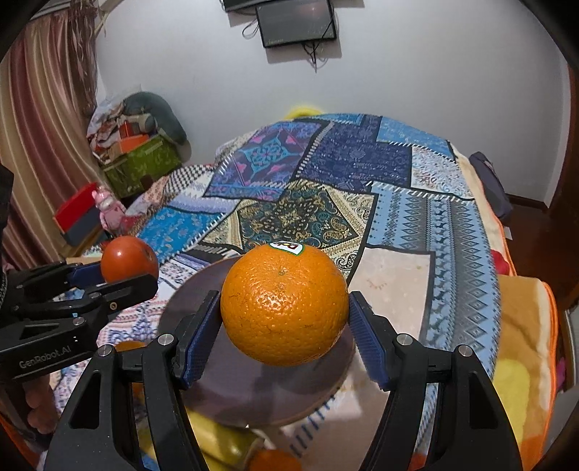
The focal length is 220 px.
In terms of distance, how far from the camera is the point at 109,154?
3.468 feet

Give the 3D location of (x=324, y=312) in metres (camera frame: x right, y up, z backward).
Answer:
(0.018, -0.031, -0.091)

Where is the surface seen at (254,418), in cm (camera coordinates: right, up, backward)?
(-2.3, -14.0, -13.4)

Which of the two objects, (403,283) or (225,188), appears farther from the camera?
(225,188)

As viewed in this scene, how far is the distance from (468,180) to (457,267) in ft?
0.895

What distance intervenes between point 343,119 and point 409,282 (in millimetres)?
474

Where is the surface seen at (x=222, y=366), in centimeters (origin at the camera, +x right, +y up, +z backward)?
(-5.6, -11.8, -17.9)

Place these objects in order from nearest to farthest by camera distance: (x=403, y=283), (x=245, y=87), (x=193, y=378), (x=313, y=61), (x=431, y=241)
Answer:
(x=193, y=378)
(x=403, y=283)
(x=431, y=241)
(x=313, y=61)
(x=245, y=87)

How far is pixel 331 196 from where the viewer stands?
1.146ft

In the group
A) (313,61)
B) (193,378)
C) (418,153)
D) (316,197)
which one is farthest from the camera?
(313,61)

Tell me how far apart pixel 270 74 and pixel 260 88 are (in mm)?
106

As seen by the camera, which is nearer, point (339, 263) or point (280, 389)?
point (280, 389)

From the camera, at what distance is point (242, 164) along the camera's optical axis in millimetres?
489

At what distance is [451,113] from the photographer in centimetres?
86.8

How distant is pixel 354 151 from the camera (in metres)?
0.418

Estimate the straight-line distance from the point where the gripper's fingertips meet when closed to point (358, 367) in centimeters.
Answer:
10.8

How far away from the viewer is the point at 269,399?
0.501 ft

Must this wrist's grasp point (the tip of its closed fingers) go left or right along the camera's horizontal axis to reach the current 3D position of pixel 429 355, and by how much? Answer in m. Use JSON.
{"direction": "right", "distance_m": 0.055}

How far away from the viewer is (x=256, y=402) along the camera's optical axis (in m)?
0.150

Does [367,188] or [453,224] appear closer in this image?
[453,224]

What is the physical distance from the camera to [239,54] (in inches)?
37.76

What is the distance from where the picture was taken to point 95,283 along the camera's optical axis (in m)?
0.131

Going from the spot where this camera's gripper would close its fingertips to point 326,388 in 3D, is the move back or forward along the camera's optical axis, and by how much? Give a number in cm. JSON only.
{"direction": "forward", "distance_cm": 2.0}

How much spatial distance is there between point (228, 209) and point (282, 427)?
0.359 meters

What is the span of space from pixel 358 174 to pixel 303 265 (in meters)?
0.328

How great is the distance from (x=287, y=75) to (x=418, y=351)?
4.459ft

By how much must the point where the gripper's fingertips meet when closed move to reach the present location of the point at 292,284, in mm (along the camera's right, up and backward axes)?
(3, 18, 36)
